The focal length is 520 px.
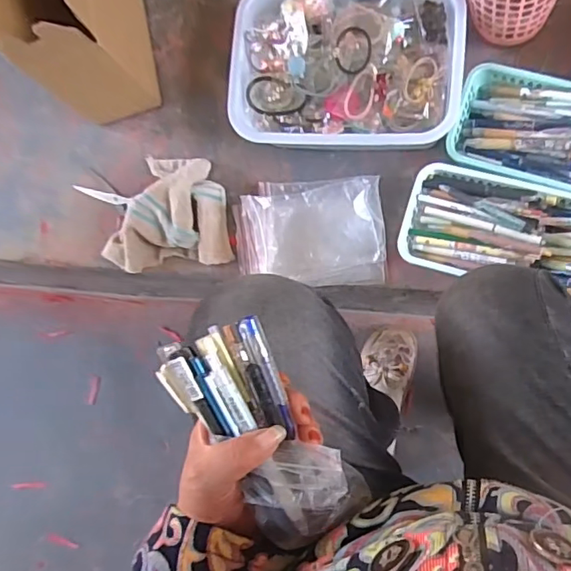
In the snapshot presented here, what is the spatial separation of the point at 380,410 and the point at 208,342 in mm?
437

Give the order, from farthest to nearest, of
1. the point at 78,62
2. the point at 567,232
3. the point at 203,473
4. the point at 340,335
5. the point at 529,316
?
the point at 78,62 > the point at 567,232 > the point at 340,335 > the point at 529,316 > the point at 203,473

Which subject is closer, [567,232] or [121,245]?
[567,232]

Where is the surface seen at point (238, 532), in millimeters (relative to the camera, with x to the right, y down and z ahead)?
(-30, 165, 339)

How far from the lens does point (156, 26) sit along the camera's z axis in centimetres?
88.4

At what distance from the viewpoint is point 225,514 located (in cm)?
33.4

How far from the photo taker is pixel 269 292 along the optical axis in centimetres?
42.5

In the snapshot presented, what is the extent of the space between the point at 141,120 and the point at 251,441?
650 millimetres

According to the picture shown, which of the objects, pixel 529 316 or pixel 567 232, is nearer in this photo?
pixel 529 316

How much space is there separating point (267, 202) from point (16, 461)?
0.696m

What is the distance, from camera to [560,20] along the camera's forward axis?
26.98 inches

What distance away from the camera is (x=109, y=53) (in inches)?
29.74

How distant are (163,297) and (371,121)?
504mm

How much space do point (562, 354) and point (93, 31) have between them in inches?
25.44

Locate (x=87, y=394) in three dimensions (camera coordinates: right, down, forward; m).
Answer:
(-0.343, 0.212, 1.036)

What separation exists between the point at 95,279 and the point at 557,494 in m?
0.749

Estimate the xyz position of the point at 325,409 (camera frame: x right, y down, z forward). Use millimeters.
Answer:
(34, 103, 415)

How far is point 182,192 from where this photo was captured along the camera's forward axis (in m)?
0.743

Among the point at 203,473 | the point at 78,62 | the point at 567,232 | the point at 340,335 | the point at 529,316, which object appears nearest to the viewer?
the point at 203,473

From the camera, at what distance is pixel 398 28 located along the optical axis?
0.688m

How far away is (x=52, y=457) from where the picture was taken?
1.029 meters

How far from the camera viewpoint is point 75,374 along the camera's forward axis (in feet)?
3.410

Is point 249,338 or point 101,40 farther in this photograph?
point 101,40
